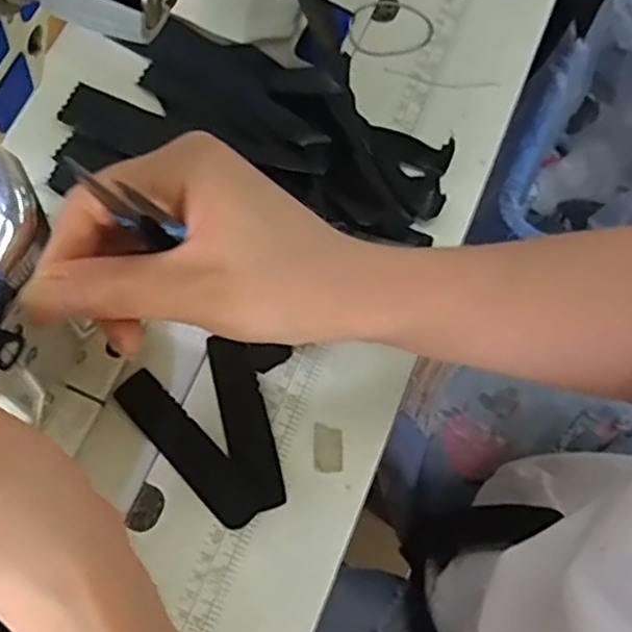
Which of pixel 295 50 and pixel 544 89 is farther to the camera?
pixel 544 89

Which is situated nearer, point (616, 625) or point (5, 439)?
point (5, 439)

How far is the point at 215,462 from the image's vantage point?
38.9 cm

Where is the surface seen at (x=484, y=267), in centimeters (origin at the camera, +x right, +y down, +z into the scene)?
(7.1, -2.1, 30.4)

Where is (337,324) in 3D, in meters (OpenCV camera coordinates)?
(0.007, 0.003, 0.253)

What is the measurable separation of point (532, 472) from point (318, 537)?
206 millimetres

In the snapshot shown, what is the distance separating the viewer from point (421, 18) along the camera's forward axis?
0.500 m

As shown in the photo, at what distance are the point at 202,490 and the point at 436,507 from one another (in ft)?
0.801

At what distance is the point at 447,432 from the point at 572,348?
0.798 feet

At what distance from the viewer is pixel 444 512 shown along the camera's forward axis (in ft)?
1.839

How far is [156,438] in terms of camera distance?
15.36 inches

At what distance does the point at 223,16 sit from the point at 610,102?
692 mm

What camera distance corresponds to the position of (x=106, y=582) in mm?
205

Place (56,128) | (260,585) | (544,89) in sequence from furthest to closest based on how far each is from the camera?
(544,89)
(56,128)
(260,585)

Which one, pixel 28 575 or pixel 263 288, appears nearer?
pixel 28 575

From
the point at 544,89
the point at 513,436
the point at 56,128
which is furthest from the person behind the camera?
the point at 544,89

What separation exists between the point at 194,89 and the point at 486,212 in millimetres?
310

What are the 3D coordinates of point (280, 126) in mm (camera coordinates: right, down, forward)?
(-23, -118, 435)

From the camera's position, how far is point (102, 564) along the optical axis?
0.673ft

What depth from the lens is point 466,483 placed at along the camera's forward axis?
22.23 inches

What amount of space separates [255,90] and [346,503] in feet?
0.851

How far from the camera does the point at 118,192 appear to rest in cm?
22.4

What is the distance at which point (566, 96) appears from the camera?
723mm
